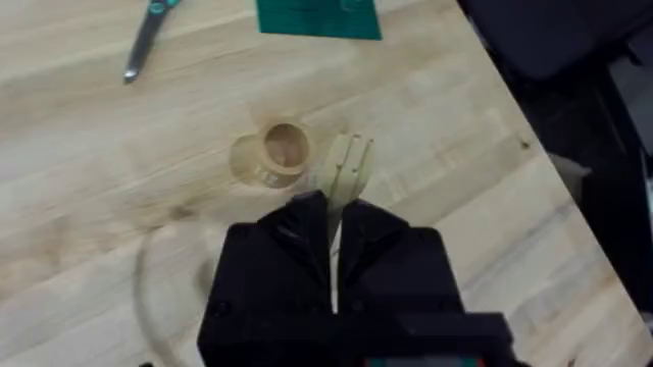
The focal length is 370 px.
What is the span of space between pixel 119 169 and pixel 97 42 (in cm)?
13.5

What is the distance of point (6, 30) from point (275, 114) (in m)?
0.26

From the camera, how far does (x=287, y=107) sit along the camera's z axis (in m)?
0.42

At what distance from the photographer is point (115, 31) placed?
381 mm

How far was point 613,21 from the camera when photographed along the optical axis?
1.03 meters

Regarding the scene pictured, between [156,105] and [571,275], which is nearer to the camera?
[156,105]

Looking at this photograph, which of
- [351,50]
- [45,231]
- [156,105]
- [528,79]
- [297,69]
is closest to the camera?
[45,231]

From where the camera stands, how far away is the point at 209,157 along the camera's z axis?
1.250ft

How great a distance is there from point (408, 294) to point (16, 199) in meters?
0.35

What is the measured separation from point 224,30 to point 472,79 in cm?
34.3

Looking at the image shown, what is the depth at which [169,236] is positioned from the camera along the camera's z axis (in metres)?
0.35

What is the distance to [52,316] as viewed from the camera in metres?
0.31

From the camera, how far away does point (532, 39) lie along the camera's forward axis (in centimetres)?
110.9

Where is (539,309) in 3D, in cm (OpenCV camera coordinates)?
(26.4, 16.7, 47.4)

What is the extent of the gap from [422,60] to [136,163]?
0.38 metres

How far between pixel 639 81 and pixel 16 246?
198.4 cm

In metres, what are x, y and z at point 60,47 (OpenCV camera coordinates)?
(-0.261, -0.127, 0.360)

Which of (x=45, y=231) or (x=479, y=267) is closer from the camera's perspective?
(x=45, y=231)

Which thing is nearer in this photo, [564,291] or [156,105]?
[156,105]

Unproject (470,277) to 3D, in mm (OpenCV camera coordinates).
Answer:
(169, 121, 451)

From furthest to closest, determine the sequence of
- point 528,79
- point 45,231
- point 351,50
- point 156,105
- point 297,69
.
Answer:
point 528,79 → point 351,50 → point 297,69 → point 156,105 → point 45,231

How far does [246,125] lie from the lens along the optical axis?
0.40m

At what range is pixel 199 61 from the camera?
1.322 feet
